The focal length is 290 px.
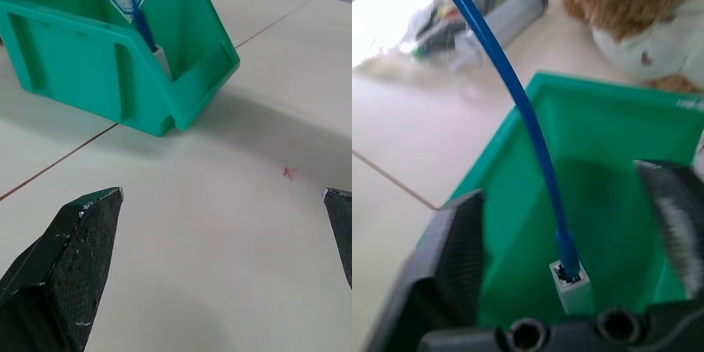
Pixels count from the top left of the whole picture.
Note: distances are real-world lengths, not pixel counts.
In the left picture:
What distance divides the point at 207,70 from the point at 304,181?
116 millimetres

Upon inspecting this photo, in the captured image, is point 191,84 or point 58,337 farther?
point 191,84

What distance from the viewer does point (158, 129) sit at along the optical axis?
22.6cm

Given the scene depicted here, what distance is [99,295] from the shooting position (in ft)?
0.261

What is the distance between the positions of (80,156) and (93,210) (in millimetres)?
151

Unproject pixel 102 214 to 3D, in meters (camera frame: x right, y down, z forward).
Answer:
(-0.021, 0.011, 0.086)

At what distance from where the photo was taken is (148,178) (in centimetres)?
21.0

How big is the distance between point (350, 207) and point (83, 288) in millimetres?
77

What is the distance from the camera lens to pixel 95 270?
7.8 cm

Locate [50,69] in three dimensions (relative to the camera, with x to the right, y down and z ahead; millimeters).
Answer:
(-100, -84, 235)

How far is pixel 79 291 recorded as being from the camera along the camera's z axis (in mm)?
68

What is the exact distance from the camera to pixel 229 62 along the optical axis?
0.253 m

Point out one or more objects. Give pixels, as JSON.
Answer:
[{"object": "bin", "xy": [93, 66]}]

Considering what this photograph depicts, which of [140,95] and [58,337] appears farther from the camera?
[140,95]

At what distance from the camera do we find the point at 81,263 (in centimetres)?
7.0

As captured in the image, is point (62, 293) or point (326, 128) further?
point (326, 128)

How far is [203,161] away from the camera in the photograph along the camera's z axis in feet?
0.741

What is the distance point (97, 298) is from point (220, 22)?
245 mm
